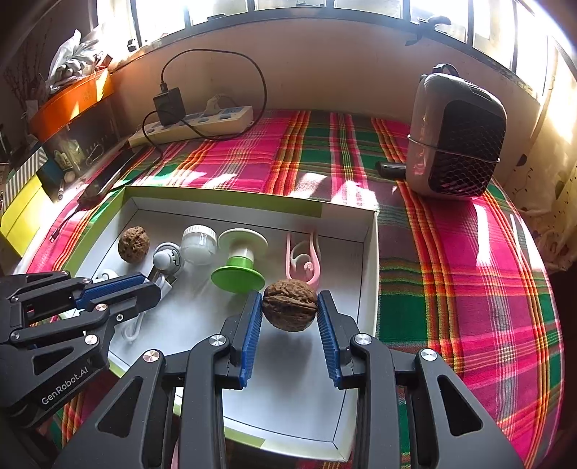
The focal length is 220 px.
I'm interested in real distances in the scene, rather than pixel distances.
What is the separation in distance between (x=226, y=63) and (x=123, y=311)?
1.455 ft

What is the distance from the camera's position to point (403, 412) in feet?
0.288

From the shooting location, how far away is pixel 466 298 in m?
0.129

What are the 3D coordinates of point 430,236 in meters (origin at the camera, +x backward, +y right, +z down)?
(-0.169, 0.129, -0.004)

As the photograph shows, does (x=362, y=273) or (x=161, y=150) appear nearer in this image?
(x=362, y=273)

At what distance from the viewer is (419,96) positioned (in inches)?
5.54

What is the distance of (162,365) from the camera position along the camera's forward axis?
62mm

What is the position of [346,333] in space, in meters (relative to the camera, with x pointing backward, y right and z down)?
(-0.084, 0.024, 0.038)

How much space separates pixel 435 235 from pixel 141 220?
0.291m

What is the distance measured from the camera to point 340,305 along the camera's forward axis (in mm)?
136

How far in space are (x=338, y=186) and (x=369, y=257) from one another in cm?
10.1

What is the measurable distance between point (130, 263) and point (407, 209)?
0.872ft

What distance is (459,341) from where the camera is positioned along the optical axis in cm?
10.9

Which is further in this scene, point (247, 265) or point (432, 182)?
point (432, 182)

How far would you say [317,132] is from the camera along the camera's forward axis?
30.4cm

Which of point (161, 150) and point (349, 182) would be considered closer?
point (349, 182)

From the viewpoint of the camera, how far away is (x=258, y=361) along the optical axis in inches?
4.61

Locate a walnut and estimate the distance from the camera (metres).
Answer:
(289,305), 0.107 metres
